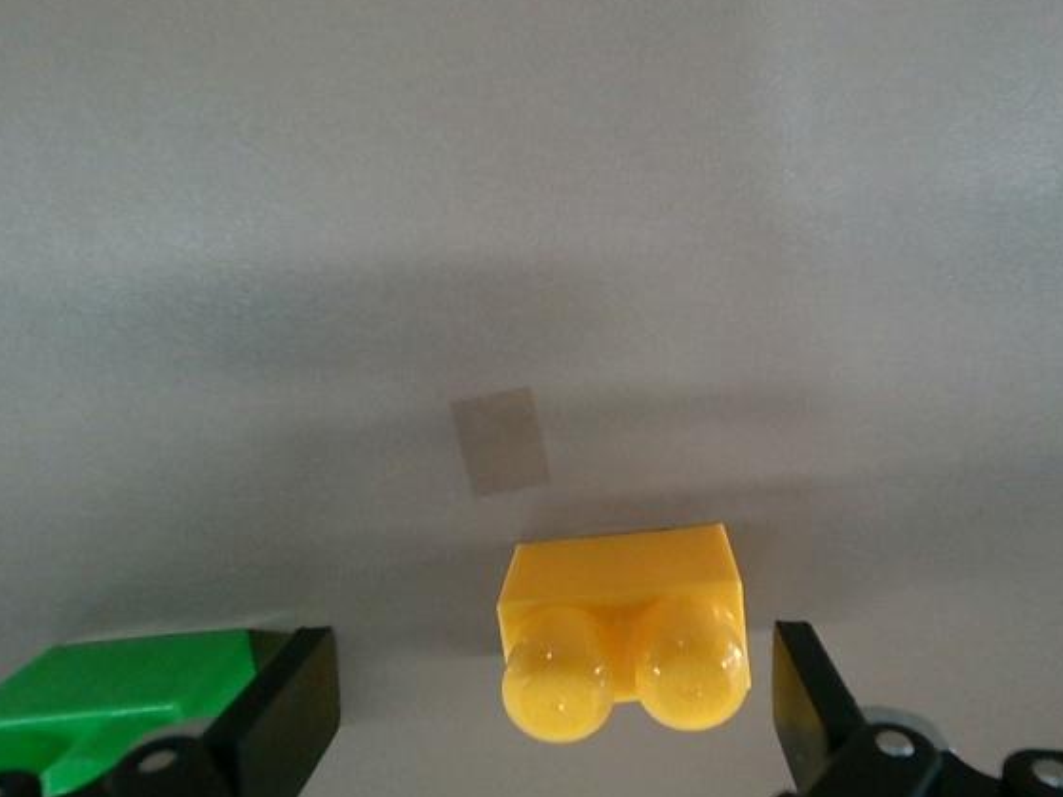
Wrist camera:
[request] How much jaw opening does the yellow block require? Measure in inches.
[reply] 2.4
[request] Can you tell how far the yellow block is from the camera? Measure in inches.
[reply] 7.4
